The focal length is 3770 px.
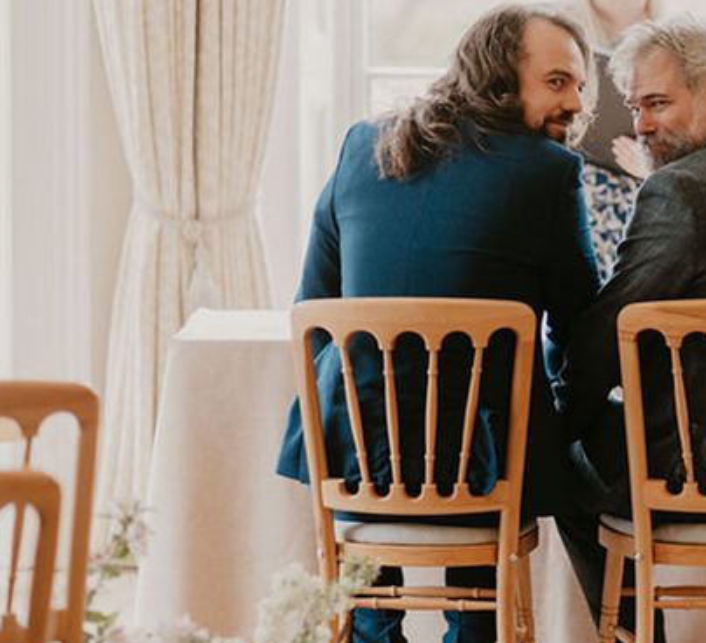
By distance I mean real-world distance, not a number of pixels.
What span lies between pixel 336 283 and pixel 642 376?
2.28 feet

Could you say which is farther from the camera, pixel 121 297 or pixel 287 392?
pixel 121 297

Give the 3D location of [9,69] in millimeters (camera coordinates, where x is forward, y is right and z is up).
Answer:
(9815, -893, 656)

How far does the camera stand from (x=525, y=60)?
22.2ft

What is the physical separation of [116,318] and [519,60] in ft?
11.1

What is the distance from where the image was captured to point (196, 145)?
989cm

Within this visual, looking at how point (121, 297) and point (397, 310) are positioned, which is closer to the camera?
point (397, 310)

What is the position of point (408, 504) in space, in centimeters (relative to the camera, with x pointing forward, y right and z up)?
(646, 9, -31)

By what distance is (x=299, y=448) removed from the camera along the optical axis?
6.91 meters

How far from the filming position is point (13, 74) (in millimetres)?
9815

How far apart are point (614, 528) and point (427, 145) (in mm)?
767

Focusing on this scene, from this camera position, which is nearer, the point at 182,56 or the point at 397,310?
the point at 397,310

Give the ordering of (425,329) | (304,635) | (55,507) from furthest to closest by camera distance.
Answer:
(425,329), (304,635), (55,507)

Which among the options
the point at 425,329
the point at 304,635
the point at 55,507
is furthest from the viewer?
the point at 425,329

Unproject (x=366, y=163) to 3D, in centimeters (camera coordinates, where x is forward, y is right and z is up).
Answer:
(682, 2, 29)

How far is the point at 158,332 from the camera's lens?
9.84m

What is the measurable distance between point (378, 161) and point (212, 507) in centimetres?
90

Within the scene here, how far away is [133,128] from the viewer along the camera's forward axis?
9807 millimetres

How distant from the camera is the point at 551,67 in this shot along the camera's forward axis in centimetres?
676

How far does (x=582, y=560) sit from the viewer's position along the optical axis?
23.5 feet

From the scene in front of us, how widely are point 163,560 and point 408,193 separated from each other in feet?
3.41

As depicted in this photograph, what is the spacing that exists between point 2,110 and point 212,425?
8.98 feet

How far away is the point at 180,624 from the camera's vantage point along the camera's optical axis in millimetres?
4328
